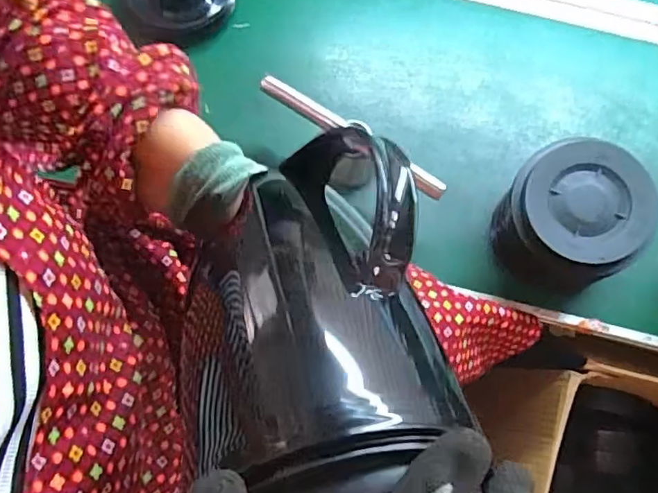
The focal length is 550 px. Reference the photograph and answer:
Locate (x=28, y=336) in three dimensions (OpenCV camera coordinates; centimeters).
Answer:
(-14.1, 4.3, 25.5)

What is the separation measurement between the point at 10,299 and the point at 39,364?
1.29 inches

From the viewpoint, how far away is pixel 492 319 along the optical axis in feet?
1.61

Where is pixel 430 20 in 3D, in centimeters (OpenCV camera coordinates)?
(11.3, -25.0, 64.6)

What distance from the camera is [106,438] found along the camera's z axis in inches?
11.63

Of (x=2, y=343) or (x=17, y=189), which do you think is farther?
(x=17, y=189)

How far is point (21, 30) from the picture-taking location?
34.1 centimetres

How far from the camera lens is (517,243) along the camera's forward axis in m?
0.59

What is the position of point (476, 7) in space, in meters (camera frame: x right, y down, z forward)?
(0.165, -0.265, 0.650)

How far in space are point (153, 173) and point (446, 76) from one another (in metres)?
0.39

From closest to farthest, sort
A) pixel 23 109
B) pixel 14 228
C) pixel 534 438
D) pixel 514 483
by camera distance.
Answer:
pixel 514 483 < pixel 14 228 < pixel 23 109 < pixel 534 438

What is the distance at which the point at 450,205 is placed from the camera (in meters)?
0.60

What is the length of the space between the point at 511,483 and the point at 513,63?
1.754ft

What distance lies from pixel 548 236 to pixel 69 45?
1.278ft

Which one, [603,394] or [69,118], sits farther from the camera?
[603,394]

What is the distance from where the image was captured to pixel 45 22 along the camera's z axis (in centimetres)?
34.9

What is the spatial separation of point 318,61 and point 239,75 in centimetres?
8.8

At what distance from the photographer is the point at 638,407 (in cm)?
68.7

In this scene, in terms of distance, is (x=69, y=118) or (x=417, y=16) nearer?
(x=69, y=118)

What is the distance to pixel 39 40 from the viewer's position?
1.126 feet

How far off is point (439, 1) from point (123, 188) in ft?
1.53

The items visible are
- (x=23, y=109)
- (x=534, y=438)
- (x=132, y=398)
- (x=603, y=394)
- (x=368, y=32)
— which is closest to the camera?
(x=132, y=398)

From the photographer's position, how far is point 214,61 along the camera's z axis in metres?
0.63
